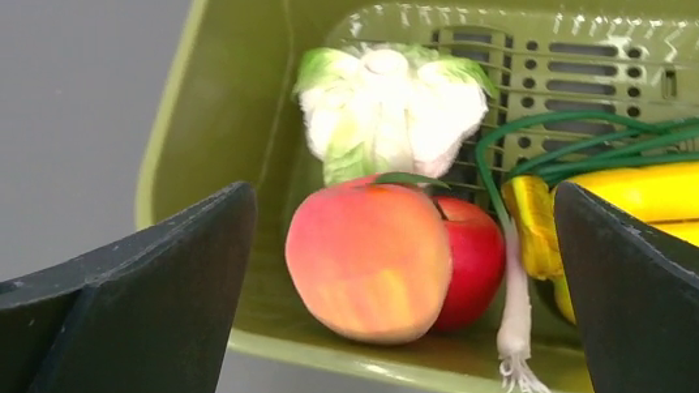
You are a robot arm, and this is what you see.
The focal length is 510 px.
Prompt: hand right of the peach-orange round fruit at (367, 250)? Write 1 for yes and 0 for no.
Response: 1

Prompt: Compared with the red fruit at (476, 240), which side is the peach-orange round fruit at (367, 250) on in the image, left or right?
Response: Left.

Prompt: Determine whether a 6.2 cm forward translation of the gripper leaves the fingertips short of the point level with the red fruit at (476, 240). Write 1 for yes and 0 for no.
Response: 0

